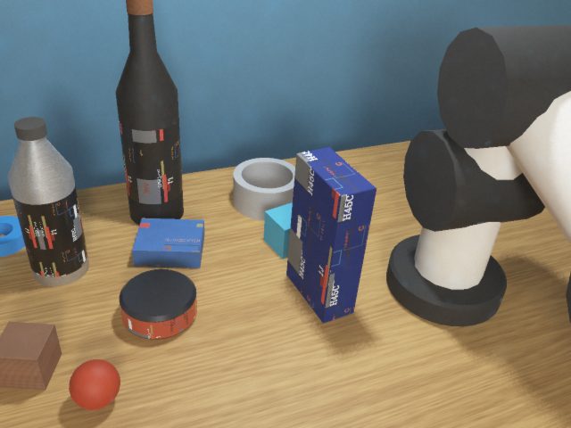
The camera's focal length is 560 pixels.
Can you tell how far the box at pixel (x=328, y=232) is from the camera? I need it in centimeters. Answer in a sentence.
I'd estimate 59 cm.
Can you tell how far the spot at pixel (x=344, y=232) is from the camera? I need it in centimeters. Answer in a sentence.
I'd estimate 58 cm.
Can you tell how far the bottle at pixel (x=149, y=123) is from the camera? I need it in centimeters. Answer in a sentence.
I'd estimate 69 cm.
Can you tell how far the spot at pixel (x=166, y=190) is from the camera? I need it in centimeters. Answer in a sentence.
I'd estimate 75 cm.
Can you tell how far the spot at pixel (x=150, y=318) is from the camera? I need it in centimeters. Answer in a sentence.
I'd estimate 60 cm.
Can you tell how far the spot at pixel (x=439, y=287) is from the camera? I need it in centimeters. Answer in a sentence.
I'd estimate 66 cm.
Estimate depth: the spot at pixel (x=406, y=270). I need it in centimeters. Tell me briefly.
69 cm or so.
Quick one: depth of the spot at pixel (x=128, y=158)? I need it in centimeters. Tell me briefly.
Close to 73 cm.
